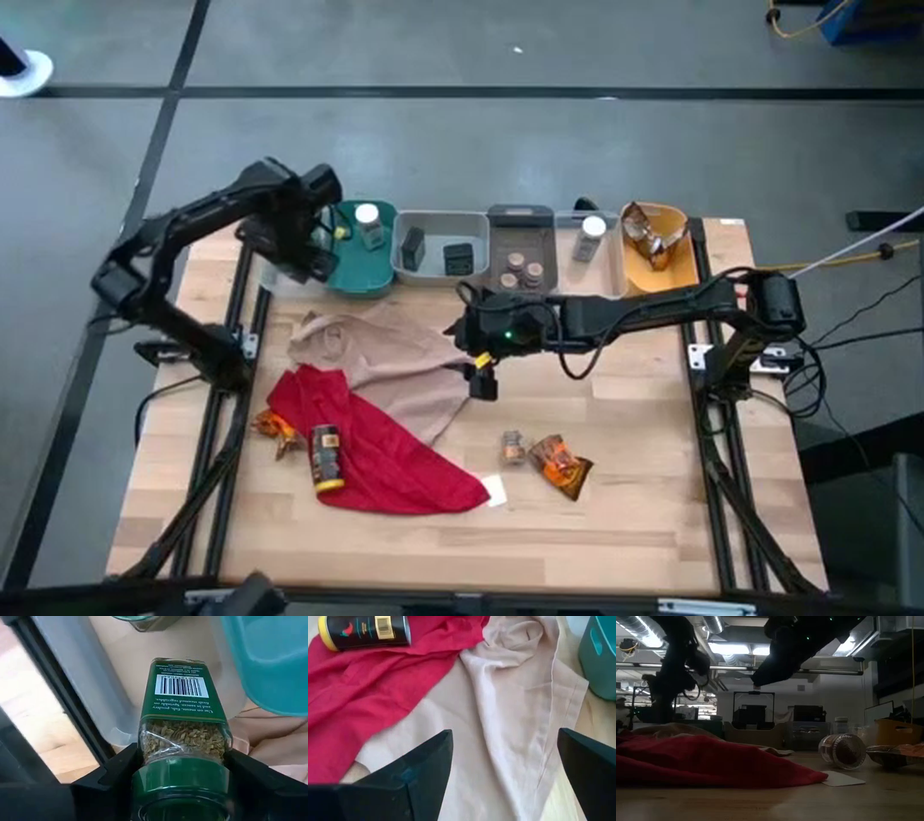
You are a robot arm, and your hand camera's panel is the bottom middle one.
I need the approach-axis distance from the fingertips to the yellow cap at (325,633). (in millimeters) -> 188 mm
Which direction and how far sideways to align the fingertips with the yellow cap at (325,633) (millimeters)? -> left 217 mm
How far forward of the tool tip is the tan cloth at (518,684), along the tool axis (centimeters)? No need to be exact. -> 20 cm
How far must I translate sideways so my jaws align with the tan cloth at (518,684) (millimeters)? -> right 34 mm
